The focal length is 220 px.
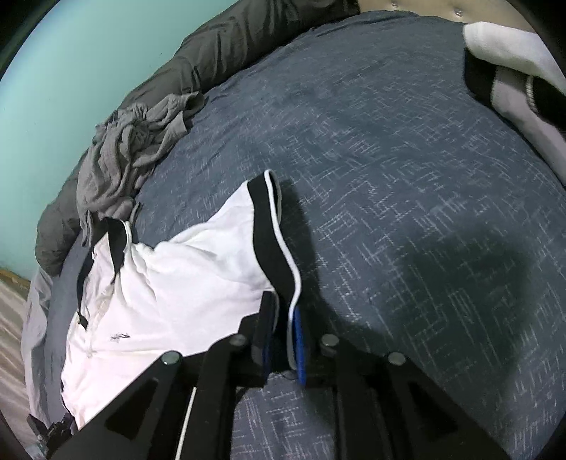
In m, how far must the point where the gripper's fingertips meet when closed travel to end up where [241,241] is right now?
0.052

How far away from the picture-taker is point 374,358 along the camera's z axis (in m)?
0.074

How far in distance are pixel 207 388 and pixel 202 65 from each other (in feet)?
2.269

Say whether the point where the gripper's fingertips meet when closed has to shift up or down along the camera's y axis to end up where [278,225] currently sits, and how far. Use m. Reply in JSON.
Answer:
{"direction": "up", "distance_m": 0.047}

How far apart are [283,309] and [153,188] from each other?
36.0 centimetres

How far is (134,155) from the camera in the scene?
1.256 feet

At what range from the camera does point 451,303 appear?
0.082m

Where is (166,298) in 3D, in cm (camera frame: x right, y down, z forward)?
(-10.5, 5.0, 17.1)

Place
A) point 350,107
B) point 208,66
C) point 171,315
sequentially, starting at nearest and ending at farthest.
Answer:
point 171,315, point 350,107, point 208,66

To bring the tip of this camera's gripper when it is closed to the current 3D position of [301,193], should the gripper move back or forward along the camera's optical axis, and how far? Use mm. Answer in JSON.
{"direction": "forward", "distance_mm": 33}

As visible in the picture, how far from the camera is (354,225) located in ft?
0.424

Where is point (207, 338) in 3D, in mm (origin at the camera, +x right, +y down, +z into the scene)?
(-54, 68, 137)

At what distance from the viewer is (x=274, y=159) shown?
7.87 inches

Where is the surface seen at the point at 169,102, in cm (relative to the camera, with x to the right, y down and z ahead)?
(-30.1, -36.7, 42.6)

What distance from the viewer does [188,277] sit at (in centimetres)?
16.3

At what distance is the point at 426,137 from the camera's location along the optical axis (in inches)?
4.91

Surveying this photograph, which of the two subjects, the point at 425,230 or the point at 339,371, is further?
the point at 425,230

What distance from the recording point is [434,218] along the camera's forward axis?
0.338 feet

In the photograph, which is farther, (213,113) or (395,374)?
(213,113)

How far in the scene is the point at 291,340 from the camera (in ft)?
0.342

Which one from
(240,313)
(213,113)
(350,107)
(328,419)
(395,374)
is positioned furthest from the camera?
(213,113)

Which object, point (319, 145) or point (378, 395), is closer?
point (378, 395)

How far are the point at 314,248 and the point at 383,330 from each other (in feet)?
0.215

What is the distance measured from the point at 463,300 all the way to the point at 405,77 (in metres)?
0.235

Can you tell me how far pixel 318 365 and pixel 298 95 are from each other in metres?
0.294

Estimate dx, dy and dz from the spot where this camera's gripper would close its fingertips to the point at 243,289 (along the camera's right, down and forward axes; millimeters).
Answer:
(-27, -6, 6)

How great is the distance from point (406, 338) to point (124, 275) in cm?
30.7
